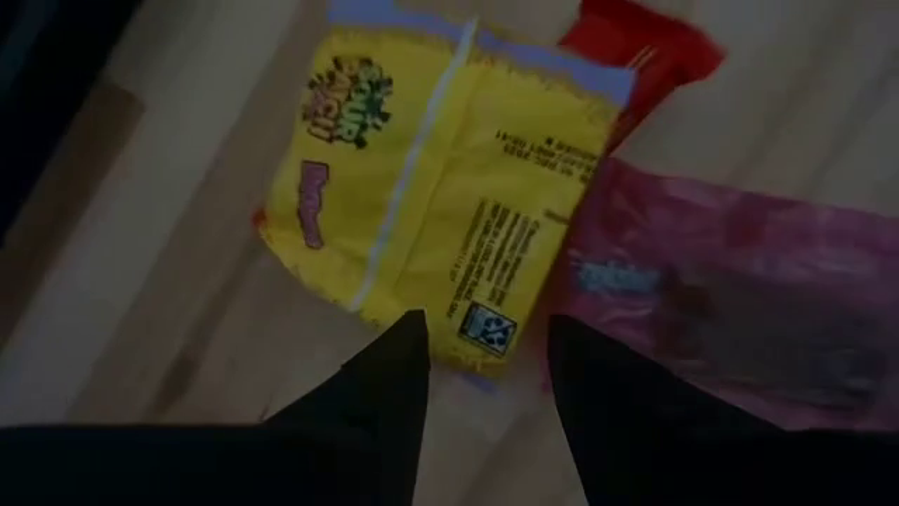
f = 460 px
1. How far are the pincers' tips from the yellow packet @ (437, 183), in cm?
Estimated at 3.9 centimetres.
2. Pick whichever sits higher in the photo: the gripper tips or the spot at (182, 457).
In the photo, the gripper tips appear higher than the spot at (182, 457).
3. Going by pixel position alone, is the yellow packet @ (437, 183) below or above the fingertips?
The yellow packet @ (437, 183) appears above the fingertips in the photo.
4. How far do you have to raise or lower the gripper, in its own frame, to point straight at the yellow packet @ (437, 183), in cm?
Shift 3.5 centimetres up.
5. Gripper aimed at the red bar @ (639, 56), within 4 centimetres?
no
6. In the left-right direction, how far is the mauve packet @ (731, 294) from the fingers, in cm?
Should be 6.7 centimetres to the right.
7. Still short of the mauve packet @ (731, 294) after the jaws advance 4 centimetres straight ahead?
no
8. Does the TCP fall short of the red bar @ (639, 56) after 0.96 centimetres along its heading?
yes
